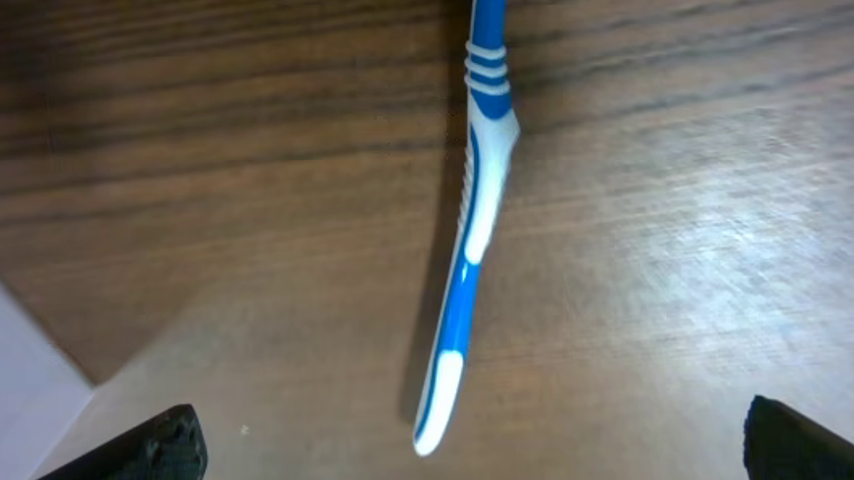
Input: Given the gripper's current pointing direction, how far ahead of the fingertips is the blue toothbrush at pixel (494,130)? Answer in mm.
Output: ~40 mm
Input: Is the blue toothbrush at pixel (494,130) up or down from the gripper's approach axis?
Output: up
